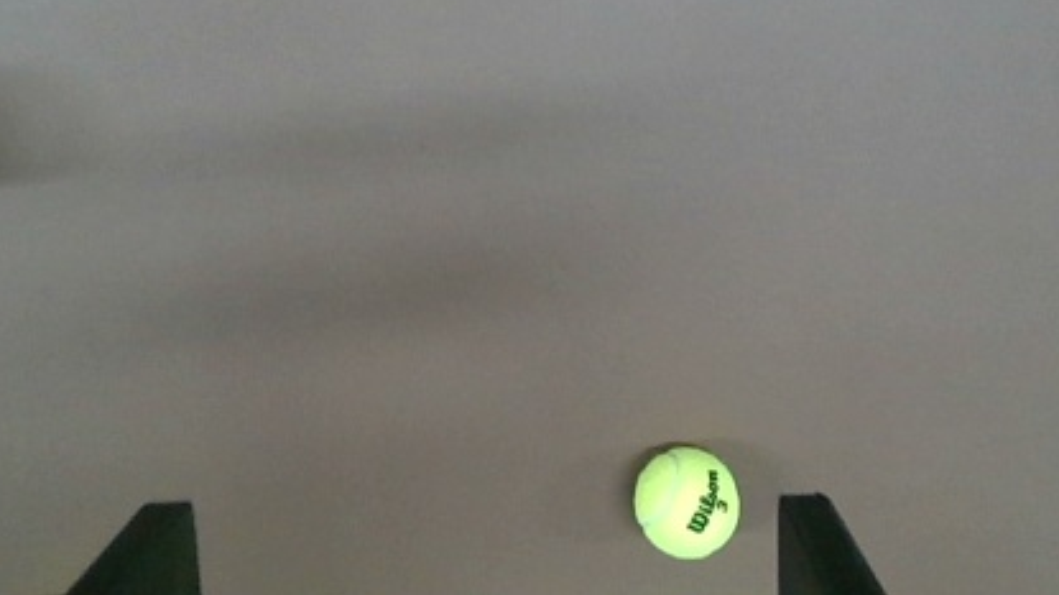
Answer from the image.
Input: Quick check: the ball at x=687, y=506 wider than 160 millimetres?
Output: Nope.
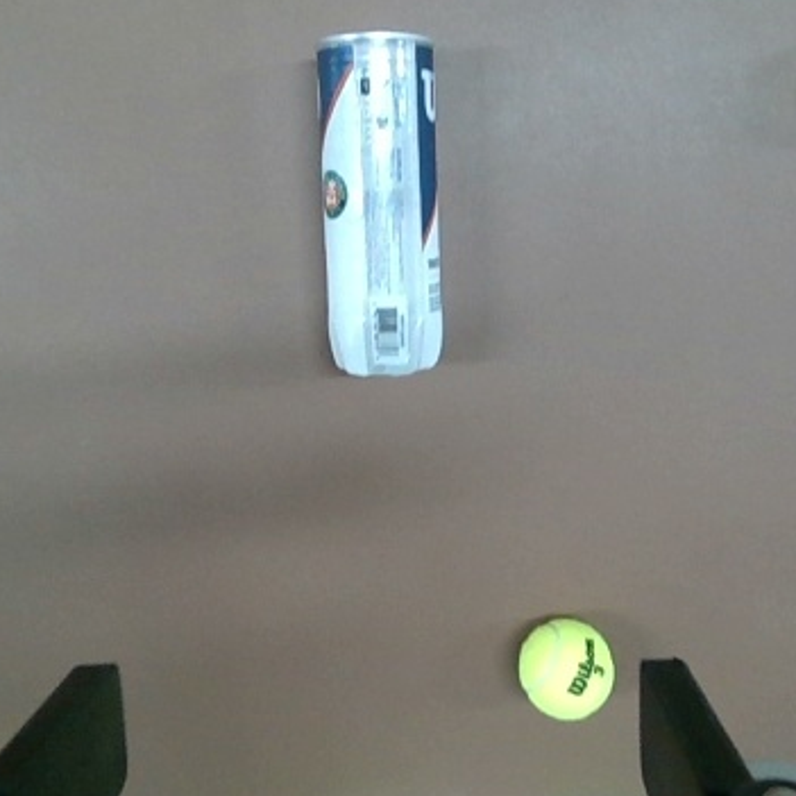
Input: Quick check: the tennis can at x=379, y=205 wider than 43 millimetres?
Output: Yep.
